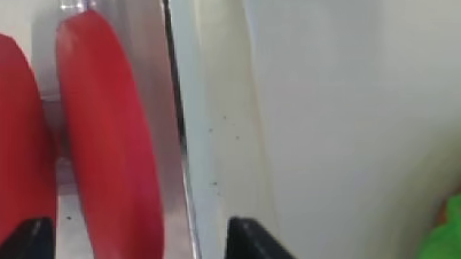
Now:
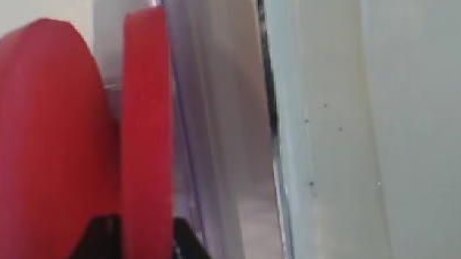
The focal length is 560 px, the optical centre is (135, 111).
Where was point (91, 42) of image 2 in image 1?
[29, 58]
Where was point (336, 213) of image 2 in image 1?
[235, 209]
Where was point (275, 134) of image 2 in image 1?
[183, 137]
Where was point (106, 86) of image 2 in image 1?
[42, 97]
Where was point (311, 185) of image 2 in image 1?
[214, 184]
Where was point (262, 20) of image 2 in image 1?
[170, 40]
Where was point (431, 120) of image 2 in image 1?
[307, 130]
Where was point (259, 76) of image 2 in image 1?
[171, 91]
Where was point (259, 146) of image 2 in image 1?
[171, 151]
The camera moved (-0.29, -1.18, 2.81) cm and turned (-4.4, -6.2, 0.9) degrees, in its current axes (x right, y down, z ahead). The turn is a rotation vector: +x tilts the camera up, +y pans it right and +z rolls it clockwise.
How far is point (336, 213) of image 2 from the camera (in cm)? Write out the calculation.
Match in image 1: (235, 209)
Lens distortion: small
Without the rotation = (235, 209) rotated by (4.4, 6.2, -0.9) degrees = (299, 165)
Shift in y = 165 - 213 = -48 px
Pixels from centre = 165 - 111 = 54 px
Depth = (focal length * move down - pixels from centre * move ahead) / shift = (560 * (-1.18) - 54 * 2.81) / (-48) = (-660.8 - 151.74) / (-48) = -812.54 / (-48) = 16.9 cm
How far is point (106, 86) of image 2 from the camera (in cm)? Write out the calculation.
Match in image 1: (42, 97)
Lens distortion: small
Without the rotation = (42, 97) rotated by (4.4, 6.2, -0.9) degrees = (103, 55)
Shift in y = 55 - 86 = -31 px
Pixels from centre = 55 - 111 = -56 px
Depth = (focal length * move down - pixels from centre * move ahead) / shift = (560 * (-1.18) - (-56) * 2.81) / (-31) = (-660.8 - (-157.36)) / (-31) = -503.44 / (-31) = 16.2 cm
